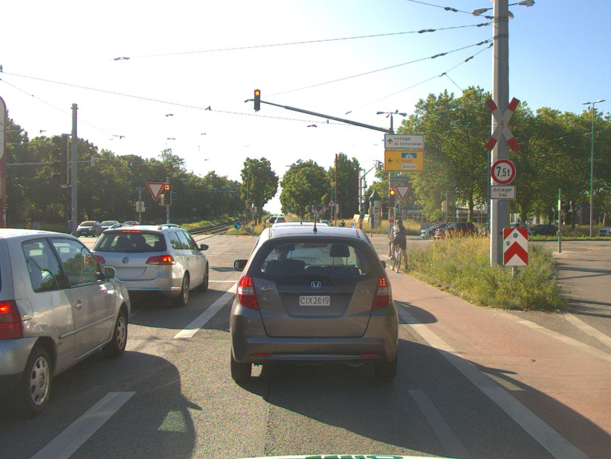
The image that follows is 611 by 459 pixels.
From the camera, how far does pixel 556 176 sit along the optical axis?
79.1m

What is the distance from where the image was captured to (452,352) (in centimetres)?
769

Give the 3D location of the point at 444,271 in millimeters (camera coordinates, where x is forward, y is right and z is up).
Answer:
(16030, 3640, -1048)

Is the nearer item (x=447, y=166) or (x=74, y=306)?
(x=74, y=306)

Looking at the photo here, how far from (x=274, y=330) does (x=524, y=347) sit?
12.6ft

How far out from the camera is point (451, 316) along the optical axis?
10.8 meters

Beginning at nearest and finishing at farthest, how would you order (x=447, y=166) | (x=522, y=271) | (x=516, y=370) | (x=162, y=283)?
(x=516, y=370) → (x=162, y=283) → (x=522, y=271) → (x=447, y=166)

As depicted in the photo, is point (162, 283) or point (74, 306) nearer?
point (74, 306)

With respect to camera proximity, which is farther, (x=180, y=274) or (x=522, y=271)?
(x=522, y=271)

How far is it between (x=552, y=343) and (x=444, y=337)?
57.4 inches

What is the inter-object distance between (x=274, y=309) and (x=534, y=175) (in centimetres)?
7517

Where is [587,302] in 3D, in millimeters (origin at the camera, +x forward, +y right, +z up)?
(12995, 6014, -1481)

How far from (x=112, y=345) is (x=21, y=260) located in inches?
89.2

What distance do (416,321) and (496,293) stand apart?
3434mm

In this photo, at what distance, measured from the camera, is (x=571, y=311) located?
11.5 metres

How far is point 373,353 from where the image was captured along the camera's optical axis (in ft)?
18.9

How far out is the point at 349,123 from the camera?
29137 mm

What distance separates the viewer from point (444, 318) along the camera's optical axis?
1051cm

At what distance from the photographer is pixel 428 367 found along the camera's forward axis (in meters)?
6.92

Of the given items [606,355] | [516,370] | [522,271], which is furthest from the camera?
[522,271]

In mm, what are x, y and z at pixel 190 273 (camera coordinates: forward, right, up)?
(12244, -2266, -822)

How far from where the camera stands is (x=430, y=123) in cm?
7493

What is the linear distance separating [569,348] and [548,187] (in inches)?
2955
